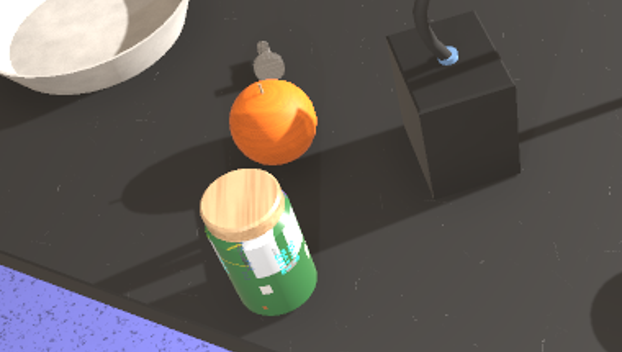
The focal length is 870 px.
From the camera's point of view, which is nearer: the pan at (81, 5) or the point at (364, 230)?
The point at (364, 230)
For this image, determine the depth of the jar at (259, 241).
61.5 cm
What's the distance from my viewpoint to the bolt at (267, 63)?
85.1 cm
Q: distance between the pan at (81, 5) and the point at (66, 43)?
6.2 cm
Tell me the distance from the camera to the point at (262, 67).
85.4 cm
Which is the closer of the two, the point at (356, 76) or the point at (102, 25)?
The point at (356, 76)
